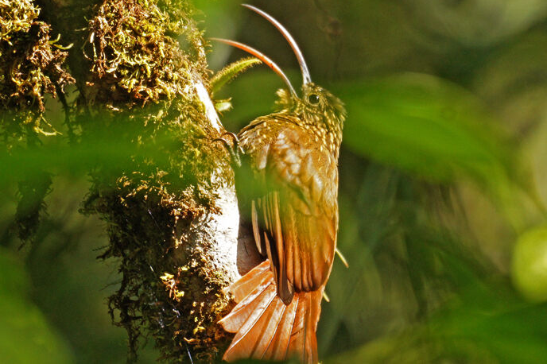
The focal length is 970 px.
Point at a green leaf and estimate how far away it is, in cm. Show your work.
Position in the image: (426, 129)
Edges: (335, 92), (517, 162)
Span in pixels = sqrt((517 - 335)**2 + (162 - 92)**2) = 195 px
Real span ~ 9.5 cm
Distance = focal length * real span / span in pixels = 970 * 9.5 / 195 = 47.3 cm
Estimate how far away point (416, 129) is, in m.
0.468
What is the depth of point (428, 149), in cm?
47.1
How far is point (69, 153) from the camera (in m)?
0.454
